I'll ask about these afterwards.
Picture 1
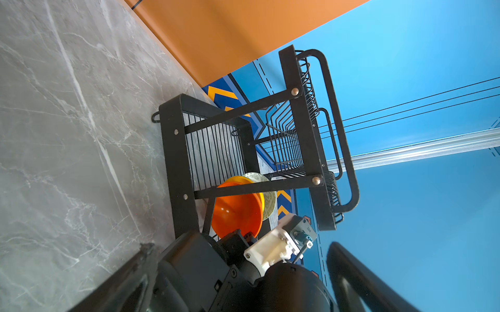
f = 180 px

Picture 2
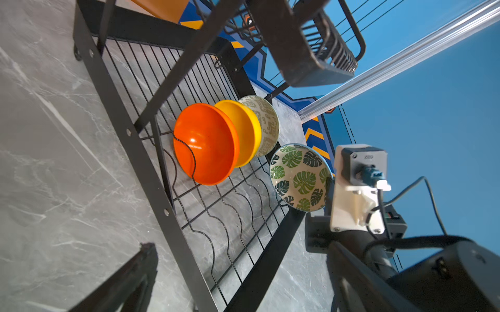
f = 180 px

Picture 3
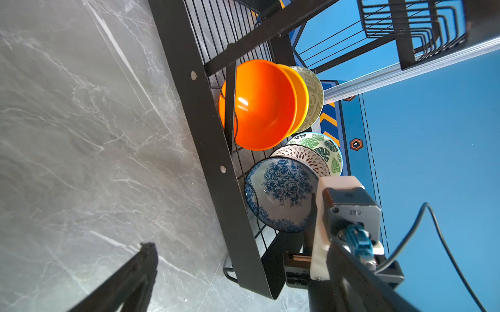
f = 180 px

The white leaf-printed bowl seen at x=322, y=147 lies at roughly 38.4 cm from the camera.
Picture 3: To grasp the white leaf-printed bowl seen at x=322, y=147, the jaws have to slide right.
